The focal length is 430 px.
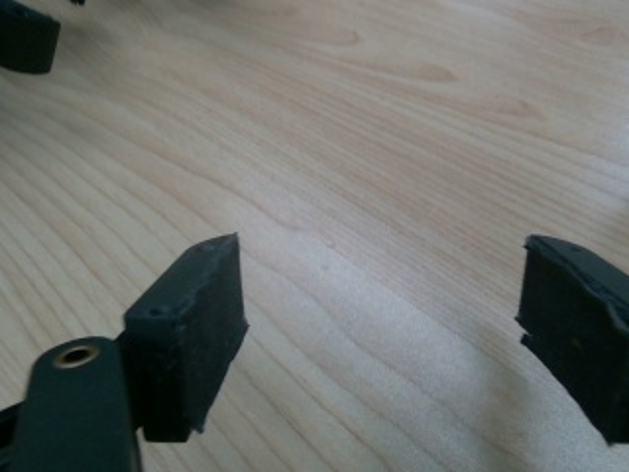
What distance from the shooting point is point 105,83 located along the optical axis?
0.20m

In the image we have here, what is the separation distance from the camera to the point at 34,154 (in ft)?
0.61

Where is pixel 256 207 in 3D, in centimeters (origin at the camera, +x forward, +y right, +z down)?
(15.3, -2.0, -1.0)

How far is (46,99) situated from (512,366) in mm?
222

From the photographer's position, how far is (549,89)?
164 millimetres

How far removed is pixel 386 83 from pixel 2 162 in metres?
0.16

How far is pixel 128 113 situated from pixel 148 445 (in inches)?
5.52

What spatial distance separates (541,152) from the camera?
14.8cm

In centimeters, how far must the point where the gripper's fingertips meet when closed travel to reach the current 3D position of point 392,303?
2.2

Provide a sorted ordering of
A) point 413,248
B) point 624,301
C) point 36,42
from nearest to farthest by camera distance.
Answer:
point 624,301
point 413,248
point 36,42

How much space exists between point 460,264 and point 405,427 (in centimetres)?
5.1

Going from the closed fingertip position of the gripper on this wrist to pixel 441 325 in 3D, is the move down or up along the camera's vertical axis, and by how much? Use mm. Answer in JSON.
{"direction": "down", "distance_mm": 19}

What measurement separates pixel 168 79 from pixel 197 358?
16.4cm

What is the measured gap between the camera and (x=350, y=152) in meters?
0.16

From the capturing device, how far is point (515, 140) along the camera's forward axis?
0.15 meters

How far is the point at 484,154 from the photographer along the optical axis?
0.15 m

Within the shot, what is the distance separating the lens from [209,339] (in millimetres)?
78

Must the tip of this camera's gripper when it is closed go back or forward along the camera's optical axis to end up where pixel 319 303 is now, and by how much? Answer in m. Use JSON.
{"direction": "forward", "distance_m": 0.019}

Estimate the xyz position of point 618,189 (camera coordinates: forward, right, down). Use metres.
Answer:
(0.135, 0.102, -0.016)

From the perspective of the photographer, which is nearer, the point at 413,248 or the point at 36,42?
the point at 413,248

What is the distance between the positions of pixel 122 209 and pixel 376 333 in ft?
0.34

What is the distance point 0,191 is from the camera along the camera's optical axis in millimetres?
176

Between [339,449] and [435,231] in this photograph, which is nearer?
[339,449]

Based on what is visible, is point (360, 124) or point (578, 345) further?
point (360, 124)

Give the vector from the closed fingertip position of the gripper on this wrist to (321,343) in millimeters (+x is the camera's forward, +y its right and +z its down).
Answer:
(13, -15, 25)

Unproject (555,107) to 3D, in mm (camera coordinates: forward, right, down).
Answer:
(158, 94, -50)

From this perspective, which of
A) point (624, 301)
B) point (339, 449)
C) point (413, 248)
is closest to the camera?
point (624, 301)
